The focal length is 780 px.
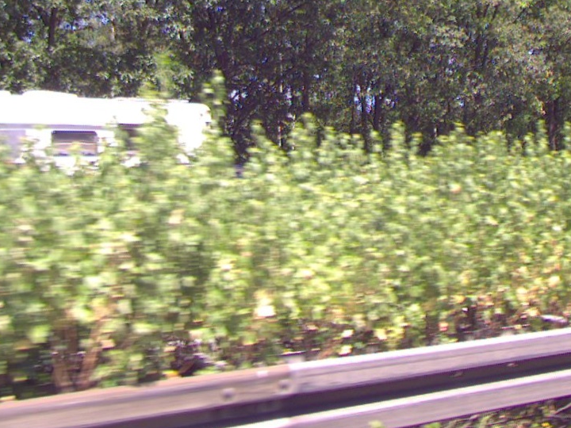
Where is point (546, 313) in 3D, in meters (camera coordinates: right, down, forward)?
(1.33, 0.48, 4.05)

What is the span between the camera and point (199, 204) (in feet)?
8.90

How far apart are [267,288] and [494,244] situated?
137cm

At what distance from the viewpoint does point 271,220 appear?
286cm

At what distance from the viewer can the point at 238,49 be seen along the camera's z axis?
30.0 meters

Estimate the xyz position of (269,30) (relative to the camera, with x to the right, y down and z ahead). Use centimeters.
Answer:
(-64, -699, 3047)

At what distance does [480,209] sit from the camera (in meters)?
3.87

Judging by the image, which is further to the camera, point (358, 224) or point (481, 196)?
point (481, 196)

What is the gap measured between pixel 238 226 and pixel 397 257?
82 centimetres

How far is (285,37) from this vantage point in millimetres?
36142

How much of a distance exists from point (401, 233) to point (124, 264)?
4.29 feet

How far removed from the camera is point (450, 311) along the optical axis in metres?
3.41

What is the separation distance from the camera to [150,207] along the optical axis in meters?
2.96

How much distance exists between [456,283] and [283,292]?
833 millimetres

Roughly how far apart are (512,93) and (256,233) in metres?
35.7

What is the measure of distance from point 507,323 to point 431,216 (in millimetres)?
771

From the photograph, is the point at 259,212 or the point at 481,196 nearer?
the point at 259,212

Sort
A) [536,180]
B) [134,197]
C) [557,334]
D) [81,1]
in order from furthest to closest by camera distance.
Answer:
1. [81,1]
2. [536,180]
3. [557,334]
4. [134,197]

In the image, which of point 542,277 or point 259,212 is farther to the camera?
point 542,277

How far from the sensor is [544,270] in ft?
12.3

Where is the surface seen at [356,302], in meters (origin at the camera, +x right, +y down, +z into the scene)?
(0.28, 0.33, 3.09)

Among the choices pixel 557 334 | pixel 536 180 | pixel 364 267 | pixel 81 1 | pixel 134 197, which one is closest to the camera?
pixel 134 197

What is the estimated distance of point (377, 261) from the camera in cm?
325
